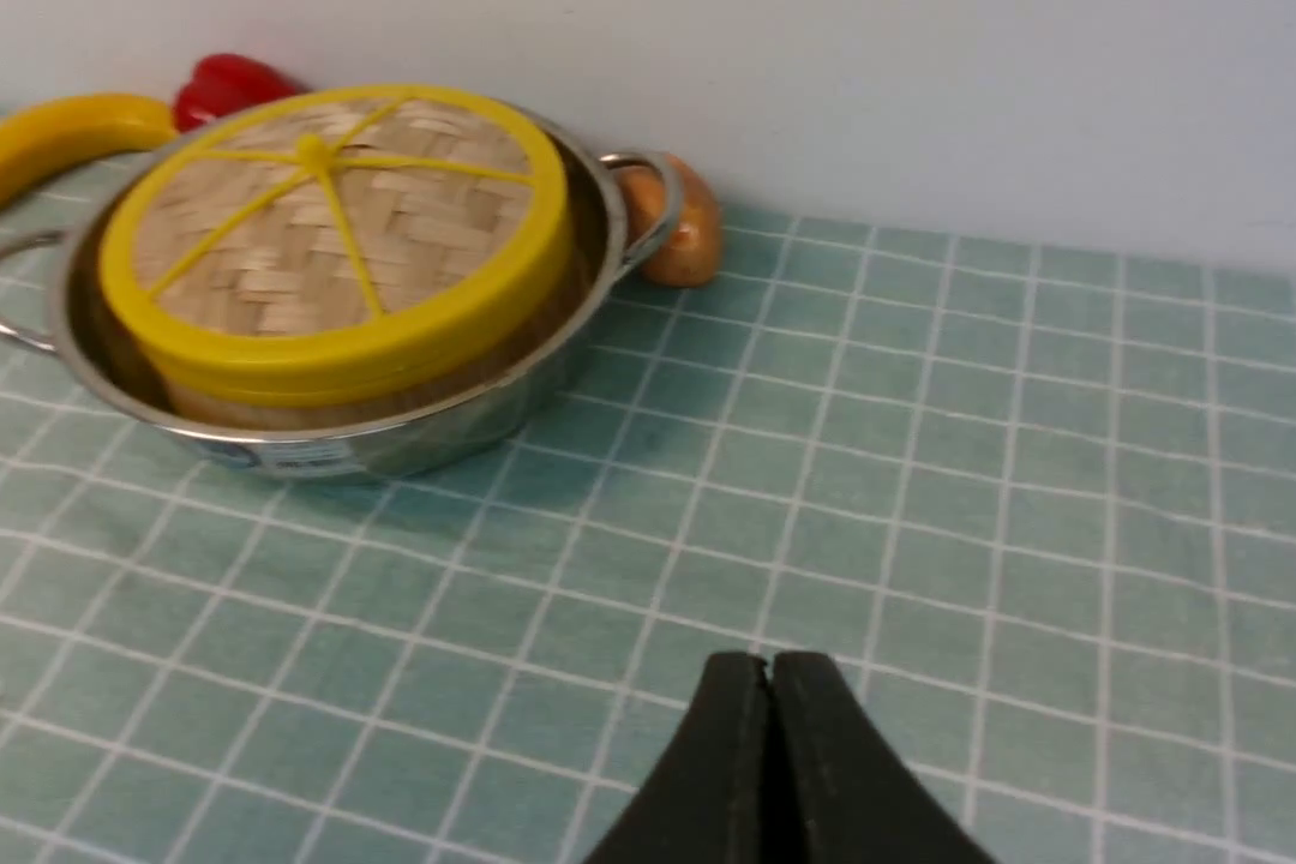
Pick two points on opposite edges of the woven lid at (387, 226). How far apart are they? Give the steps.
Actual size ≈ 22.6 cm
Opposite edges: (106, 234), (566, 221)
Apparent size = √((566 − 106)² + (234 − 221)²) = 460 px
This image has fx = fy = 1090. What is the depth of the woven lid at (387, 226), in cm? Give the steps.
Distance from the camera = focal length × actual size / apparent size = 1090 × 22.6 / 460 = 53.6 cm
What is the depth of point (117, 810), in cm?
43.9
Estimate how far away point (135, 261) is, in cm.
51.4
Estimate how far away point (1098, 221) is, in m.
0.629
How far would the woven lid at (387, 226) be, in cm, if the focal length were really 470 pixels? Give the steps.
Distance from the camera = focal length × actual size / apparent size = 470 × 22.6 / 460 = 23.1 cm
